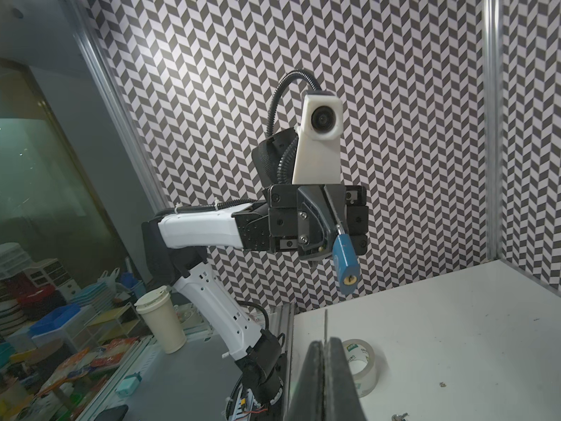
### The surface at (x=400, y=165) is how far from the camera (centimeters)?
67.7

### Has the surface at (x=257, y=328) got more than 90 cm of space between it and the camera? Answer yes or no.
No.

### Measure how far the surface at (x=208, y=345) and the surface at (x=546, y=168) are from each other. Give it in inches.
41.4

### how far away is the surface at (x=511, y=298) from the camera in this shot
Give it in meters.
0.513

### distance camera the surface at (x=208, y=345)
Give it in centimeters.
76.3

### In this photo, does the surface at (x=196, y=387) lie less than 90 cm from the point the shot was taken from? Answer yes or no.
Yes.

